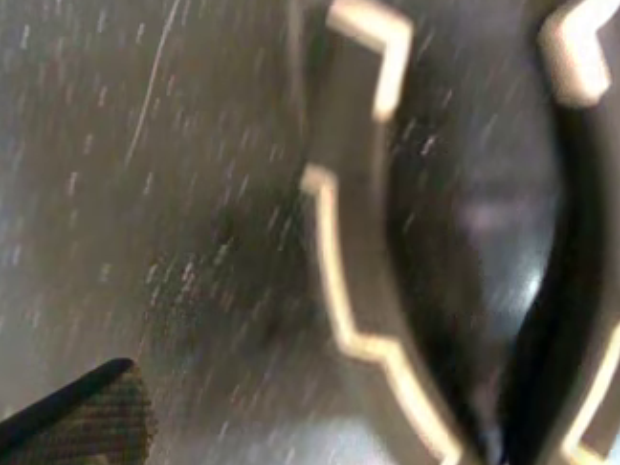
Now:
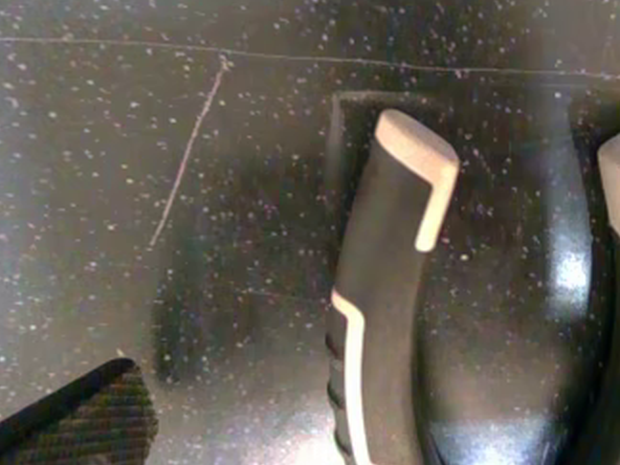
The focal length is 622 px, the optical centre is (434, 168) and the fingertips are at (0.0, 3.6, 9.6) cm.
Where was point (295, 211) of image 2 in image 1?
[264, 112]
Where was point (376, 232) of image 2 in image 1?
[341, 107]
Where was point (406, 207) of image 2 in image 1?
[365, 73]
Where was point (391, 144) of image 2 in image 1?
[345, 11]
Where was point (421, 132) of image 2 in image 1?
[372, 2]
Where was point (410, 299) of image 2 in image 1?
[378, 167]
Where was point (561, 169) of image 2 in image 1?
[511, 51]
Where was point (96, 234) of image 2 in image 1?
[76, 153]
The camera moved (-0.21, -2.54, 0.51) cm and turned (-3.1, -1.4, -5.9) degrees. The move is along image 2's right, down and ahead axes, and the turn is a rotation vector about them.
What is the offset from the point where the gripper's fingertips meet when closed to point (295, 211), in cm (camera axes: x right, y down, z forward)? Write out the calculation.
Same point in image 1: (264, 112)
Lens distortion: small
Without the rotation = (264, 112) rotated by (3.1, 1.4, 5.9) degrees = (287, 62)
Disparity in y = 62 − 211 = -149 px
Pixels from centre = 62 − 168 = -106 px
Depth = (focal length × move down − pixels from centre × move ahead) ÷ disparity = (622 × (-2.54) − (-106) × 0.51) ÷ (-149) = (-1579.88 − (-54.06)) ÷ (-149) = -1525.82 ÷ (-149) = 10.2 cm
Right of the camera = (x − centre x) × depth ÷ focal length = (295 − 434) × 10.2 ÷ 622 = -2.3 cm
Down from the camera = (y − centre y) × depth ÷ focal length = (211 − 168) × 10.2 ÷ 622 = 0.7 cm
Offset = (right, down, depth) − fingertips = (-2.3, 0.7, 10.2) − (0.0, 3.6, 9.6) = (-2.3, -2.9, 0.6) cm
If I closed now, would that point be between the fingertips? no
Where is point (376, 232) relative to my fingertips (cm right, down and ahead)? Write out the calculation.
Same point in image 1: (341, 107)
Lens distortion: small
Without the rotation = (341, 107) rotated by (3.1, 1.4, 5.9) degrees = (364, 65)
Disparity in y = 65 − 232 = -167 px
Pixels from centre = 65 − 168 = -103 px
Depth = (focal length × move down − pixels from centre × move ahead) ÷ disparity = (622 × (-2.54) − (-103) × 0.51) ÷ (-167) = (-1579.88 − (-52.53)) ÷ (-167) = -1527.35 ÷ (-167) = 9.1 cm
Right of the camera = (x − centre x) × depth ÷ focal length = (376 − 434) × 9.1 ÷ 622 = -0.8 cm
Down from the camera = (y − centre y) × depth ÷ focal length = (232 − 168) × 9.1 ÷ 622 = 0.9 cm
Offset = (right, down, depth) − fingertips = (-0.8, 0.9, 9.1) − (0.0, 3.6, 9.6) = (-0.8, -2.7, -0.5) cm
If I closed now, would that point be between the fingertips? no
